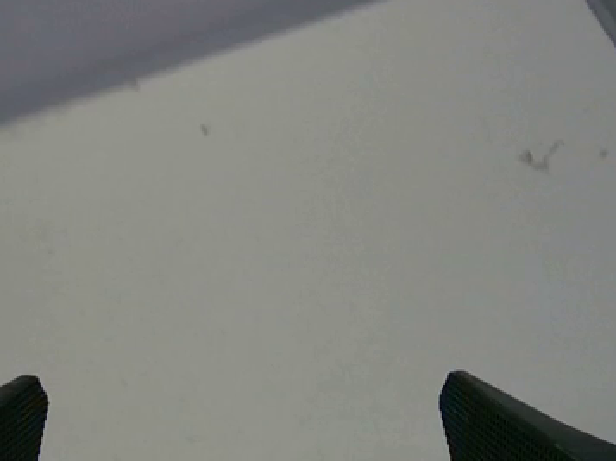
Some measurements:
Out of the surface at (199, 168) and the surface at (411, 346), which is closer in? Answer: the surface at (411, 346)
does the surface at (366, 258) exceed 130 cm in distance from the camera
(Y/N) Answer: N
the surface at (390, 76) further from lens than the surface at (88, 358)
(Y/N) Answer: Y
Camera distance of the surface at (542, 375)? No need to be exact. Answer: 45 cm
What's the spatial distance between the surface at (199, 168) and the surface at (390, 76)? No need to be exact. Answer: 20 cm
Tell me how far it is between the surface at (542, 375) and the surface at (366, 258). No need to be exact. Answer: 16 cm
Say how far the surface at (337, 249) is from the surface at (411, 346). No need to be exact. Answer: 11 cm
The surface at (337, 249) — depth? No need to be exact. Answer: 55 cm
